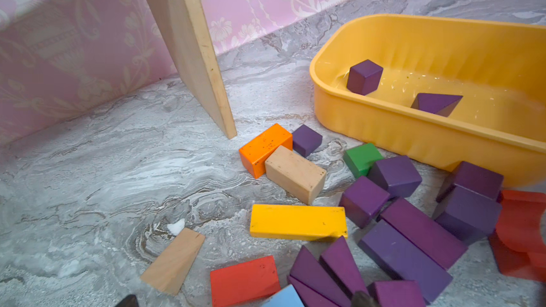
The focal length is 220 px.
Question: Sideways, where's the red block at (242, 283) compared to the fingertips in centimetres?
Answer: 0.3 cm to the left

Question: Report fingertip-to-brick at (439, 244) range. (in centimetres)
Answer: approx. 18.0 cm

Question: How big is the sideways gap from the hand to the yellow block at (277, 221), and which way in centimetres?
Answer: 3.1 cm to the right

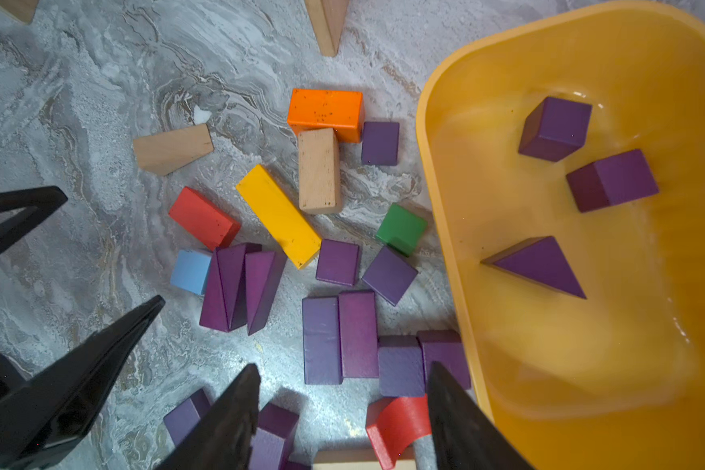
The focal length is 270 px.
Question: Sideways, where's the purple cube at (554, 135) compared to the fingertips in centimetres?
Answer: 14.4 cm to the right

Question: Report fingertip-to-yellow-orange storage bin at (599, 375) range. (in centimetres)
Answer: approx. 20.6 cm

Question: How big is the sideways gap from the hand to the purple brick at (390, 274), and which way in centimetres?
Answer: 3.6 cm to the right

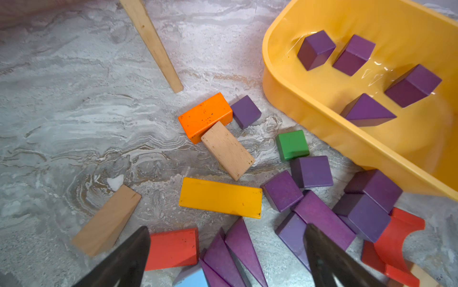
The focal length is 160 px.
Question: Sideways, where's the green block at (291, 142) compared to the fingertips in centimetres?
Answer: 7.6 cm to the right

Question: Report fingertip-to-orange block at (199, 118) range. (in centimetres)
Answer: approx. 12.2 cm

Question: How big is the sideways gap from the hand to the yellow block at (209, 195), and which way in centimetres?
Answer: 2.0 cm to the left

